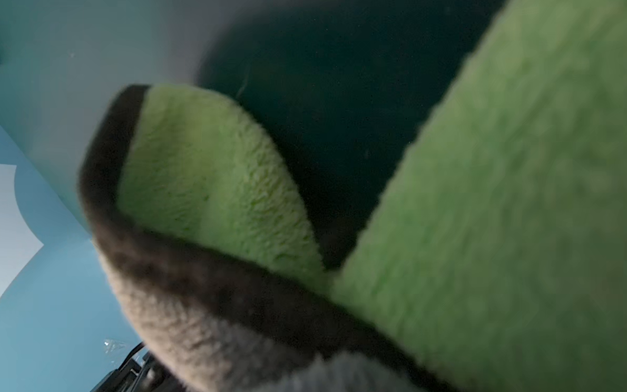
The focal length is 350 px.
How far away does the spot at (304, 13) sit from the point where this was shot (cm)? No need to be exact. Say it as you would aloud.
seven centimetres
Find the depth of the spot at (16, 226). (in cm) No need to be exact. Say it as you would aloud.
fifty-two centimetres
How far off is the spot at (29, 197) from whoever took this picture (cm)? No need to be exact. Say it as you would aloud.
fifty-three centimetres
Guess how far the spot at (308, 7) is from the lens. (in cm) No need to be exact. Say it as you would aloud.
seven centimetres
